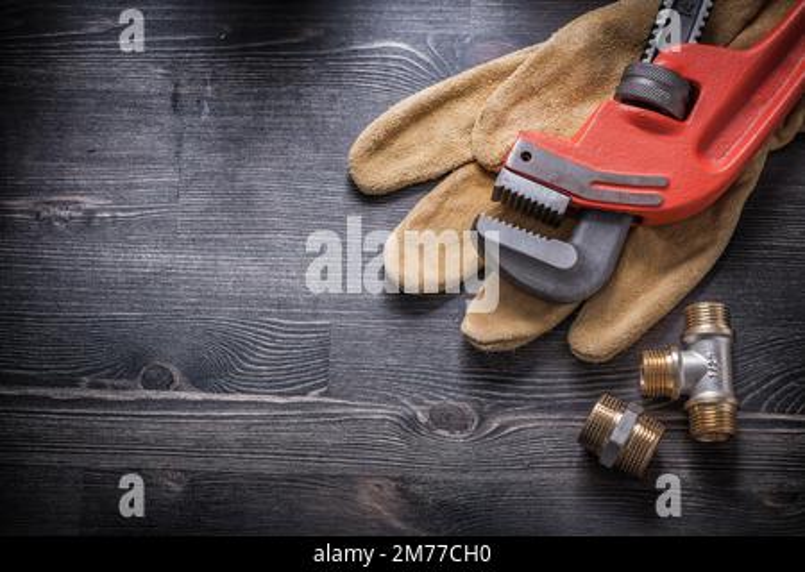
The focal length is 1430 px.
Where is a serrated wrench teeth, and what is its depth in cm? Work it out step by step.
Position in the image: (530, 197)
Endpoints: (496, 183), (566, 211)
Size in the image = √((566 − 496)² + (211 − 183)²) = 75 px
True size ≈ 2.7 cm
Distance = focal length × true size ÷ size in the image = 1430 × 2.7 ÷ 75 = 51.5 cm
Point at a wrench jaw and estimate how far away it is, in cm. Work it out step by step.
Position in the image: (548, 252)
Endpoints: (480, 215), (614, 269)
Size in the image = √((614 − 480)² + (269 − 215)²) = 144 px
True size ≈ 5.1 cm
Distance = focal length × true size ÷ size in the image = 1430 × 5.1 ÷ 144 = 50.6 cm
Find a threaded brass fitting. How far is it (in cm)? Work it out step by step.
Position in the image: (698, 372)
Endpoints: (693, 304), (703, 440)
Size in the image = √((703 − 693)² + (440 − 304)²) = 136 px
True size ≈ 4.8 cm
Distance = focal length × true size ÷ size in the image = 1430 × 4.8 ÷ 136 = 50.5 cm
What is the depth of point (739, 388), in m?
0.517
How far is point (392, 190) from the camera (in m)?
0.530
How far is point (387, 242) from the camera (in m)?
0.526
